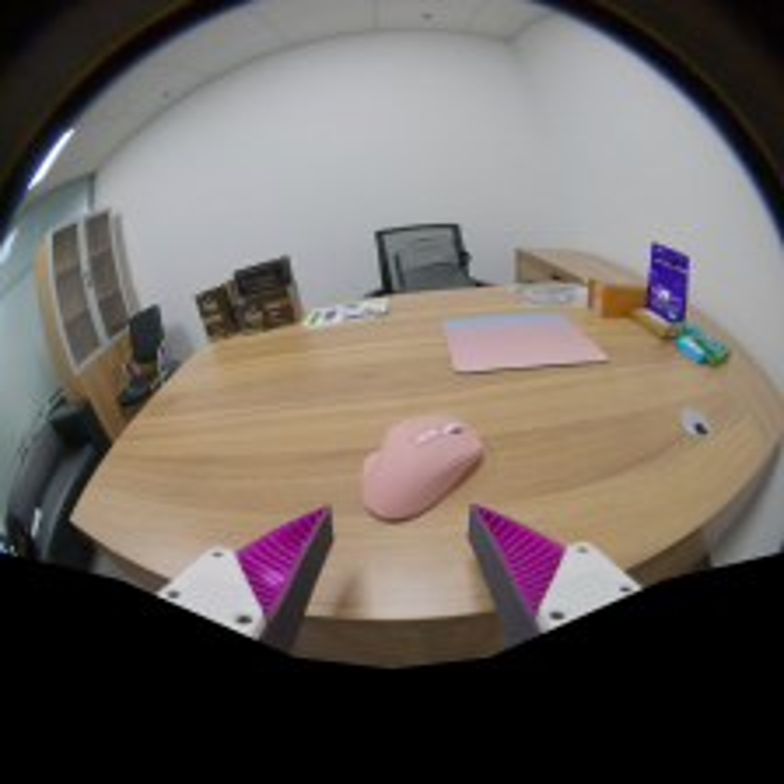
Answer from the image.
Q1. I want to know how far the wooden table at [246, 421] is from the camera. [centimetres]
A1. 39.1 cm, roughly.

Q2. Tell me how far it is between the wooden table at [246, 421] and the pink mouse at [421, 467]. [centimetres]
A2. approx 27.1 cm

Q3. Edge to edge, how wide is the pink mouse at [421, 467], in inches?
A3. It measures about 3.0 in.

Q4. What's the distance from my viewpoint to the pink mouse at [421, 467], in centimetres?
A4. 24.4 cm.

